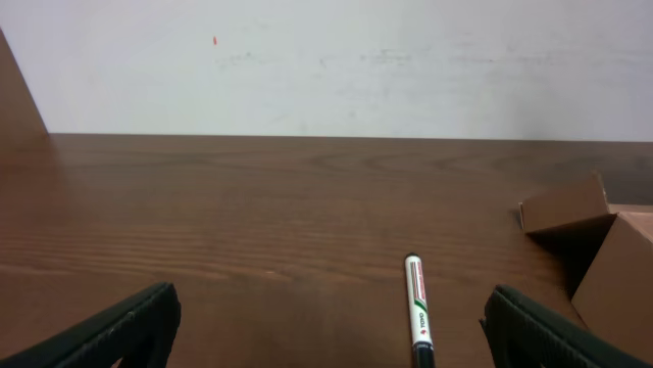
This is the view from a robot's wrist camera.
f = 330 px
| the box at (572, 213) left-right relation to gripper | right |
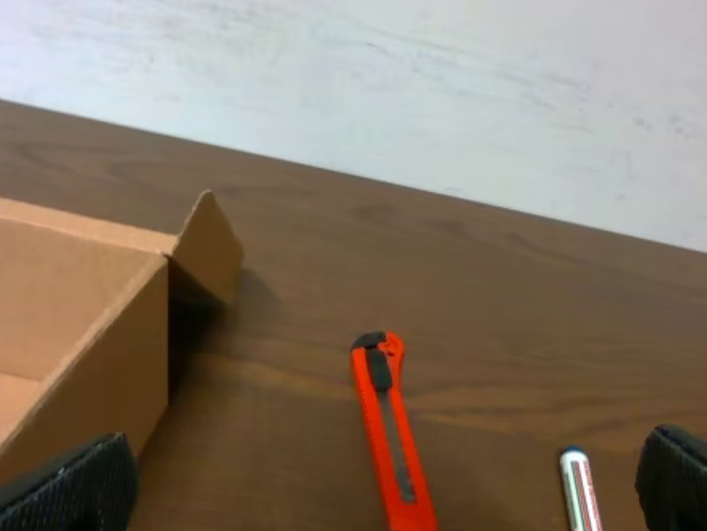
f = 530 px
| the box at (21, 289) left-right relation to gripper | left |
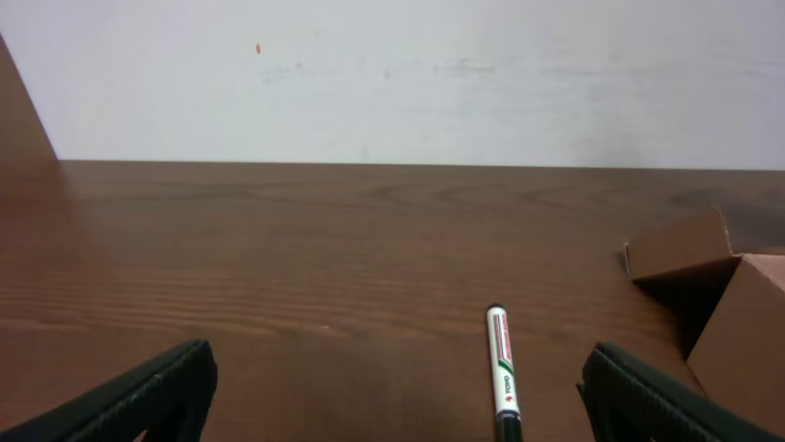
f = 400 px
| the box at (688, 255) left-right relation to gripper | right |
